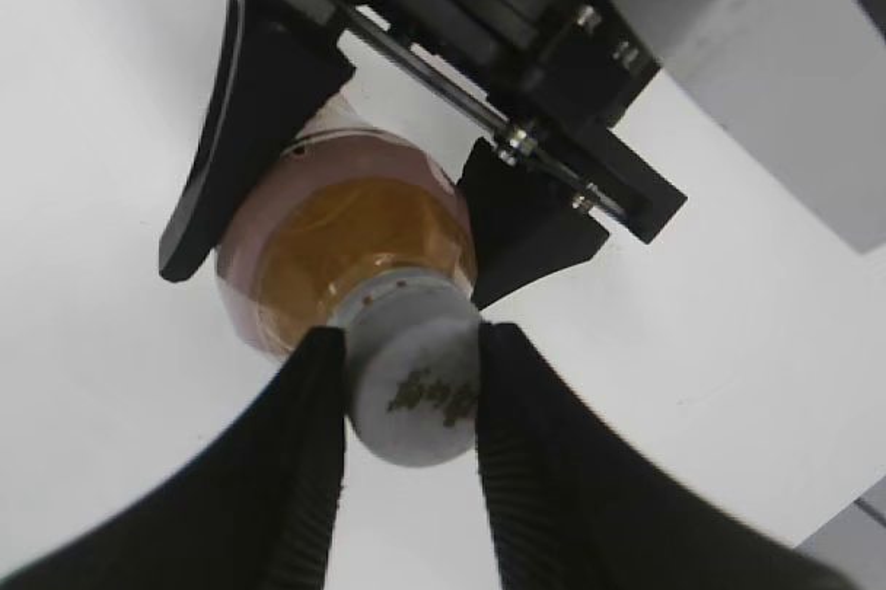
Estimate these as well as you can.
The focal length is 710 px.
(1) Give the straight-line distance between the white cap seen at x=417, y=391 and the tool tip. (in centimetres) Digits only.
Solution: 0.3
